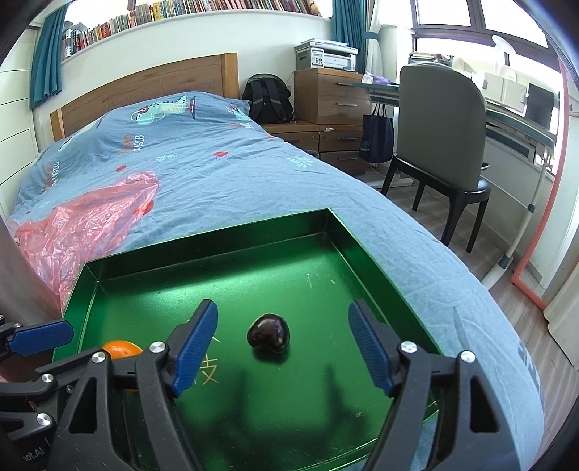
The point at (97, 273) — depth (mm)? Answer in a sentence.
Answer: The point at (97, 273) has a depth from the camera of 197 millimetres.
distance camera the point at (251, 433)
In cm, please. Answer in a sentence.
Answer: The point at (251, 433) is at a depth of 10.4 centimetres.
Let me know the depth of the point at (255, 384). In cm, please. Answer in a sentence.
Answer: In camera coordinates, the point at (255, 384) has a depth of 13.2 centimetres.
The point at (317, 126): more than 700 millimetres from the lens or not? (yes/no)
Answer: yes
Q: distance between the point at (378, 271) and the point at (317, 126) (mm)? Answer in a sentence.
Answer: Between the point at (378, 271) and the point at (317, 126), the distance is 1483 millimetres.
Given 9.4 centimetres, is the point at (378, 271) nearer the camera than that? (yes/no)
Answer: no
